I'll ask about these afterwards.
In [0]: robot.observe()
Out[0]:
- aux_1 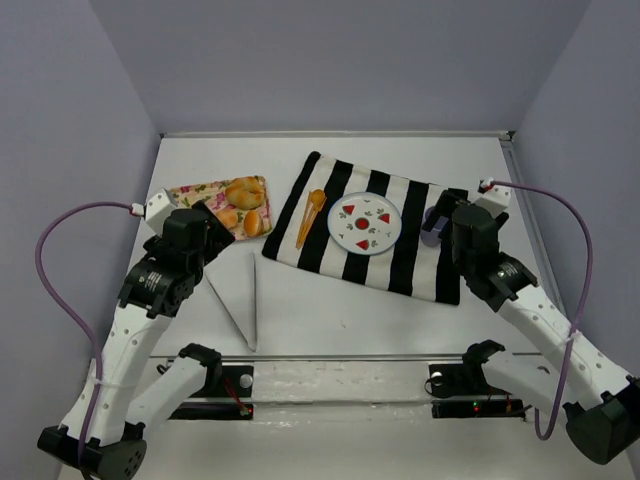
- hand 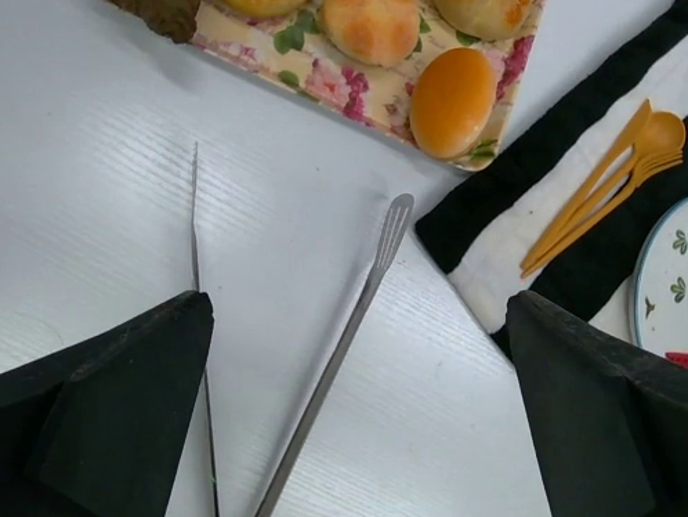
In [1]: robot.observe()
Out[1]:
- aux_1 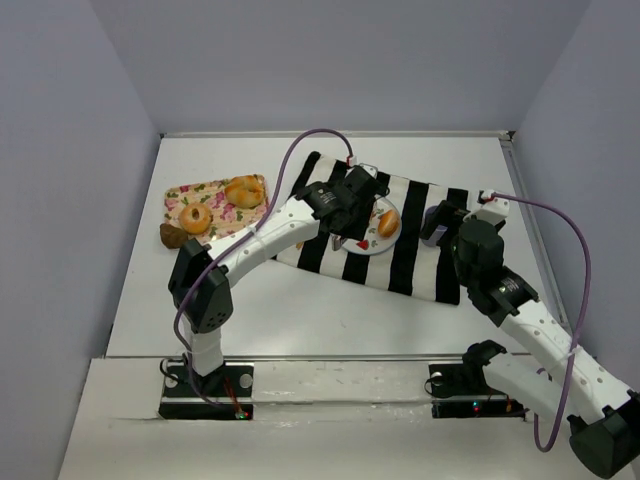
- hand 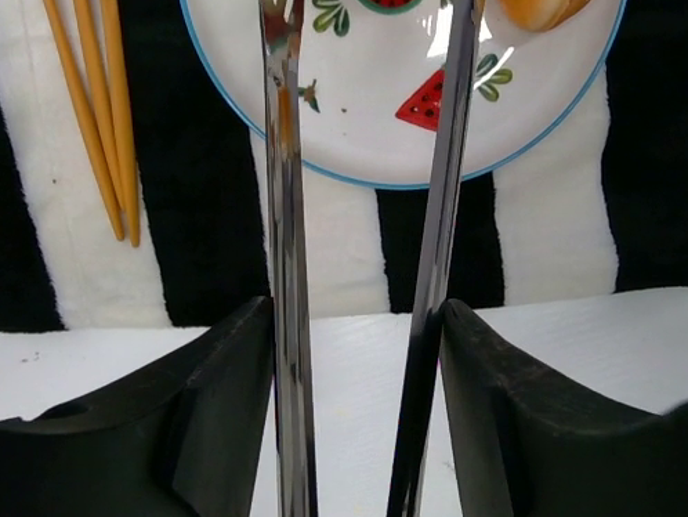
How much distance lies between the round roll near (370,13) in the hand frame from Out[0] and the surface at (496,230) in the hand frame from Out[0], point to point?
0.180 meters.
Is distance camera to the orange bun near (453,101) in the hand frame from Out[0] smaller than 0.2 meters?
No.
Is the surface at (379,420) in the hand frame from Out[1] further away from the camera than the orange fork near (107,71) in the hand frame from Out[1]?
Yes.
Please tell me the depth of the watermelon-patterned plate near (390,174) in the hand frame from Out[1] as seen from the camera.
0.269 meters.
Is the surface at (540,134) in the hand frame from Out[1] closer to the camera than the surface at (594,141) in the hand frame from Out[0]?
Yes.
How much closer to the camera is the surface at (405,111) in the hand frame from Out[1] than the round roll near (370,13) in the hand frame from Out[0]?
0.078 meters.
